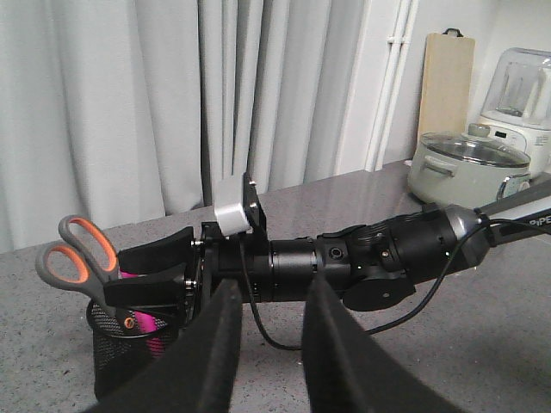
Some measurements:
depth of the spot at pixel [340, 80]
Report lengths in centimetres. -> 100.7 centimetres
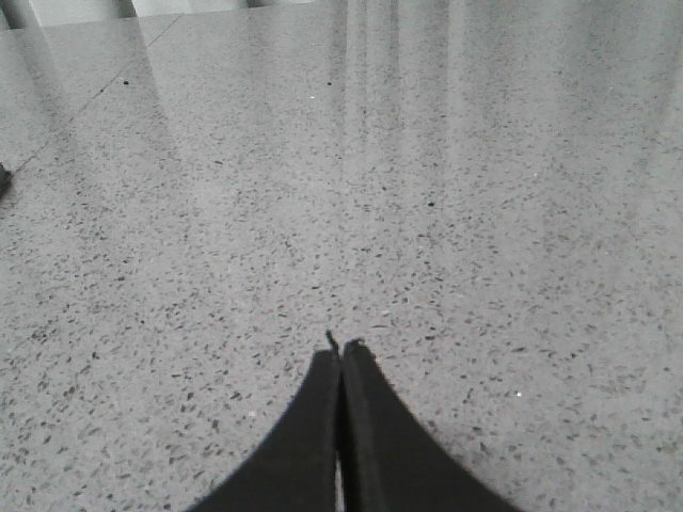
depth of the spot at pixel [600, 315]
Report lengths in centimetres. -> 17.8 centimetres
